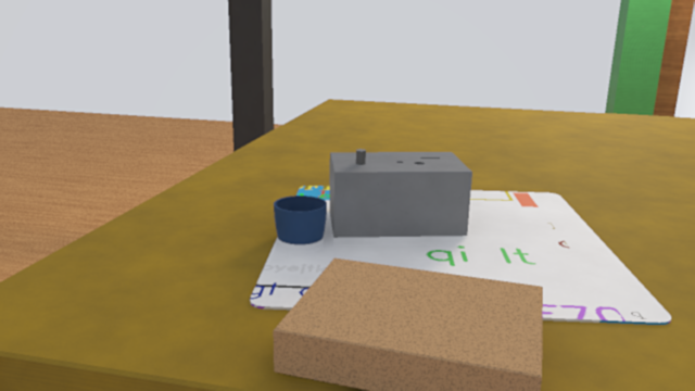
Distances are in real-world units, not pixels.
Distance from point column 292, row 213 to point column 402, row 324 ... 18.4 cm
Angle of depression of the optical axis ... 17°
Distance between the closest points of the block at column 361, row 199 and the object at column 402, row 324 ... 10.2 cm
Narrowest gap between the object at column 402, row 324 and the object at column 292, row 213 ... 8.6 cm
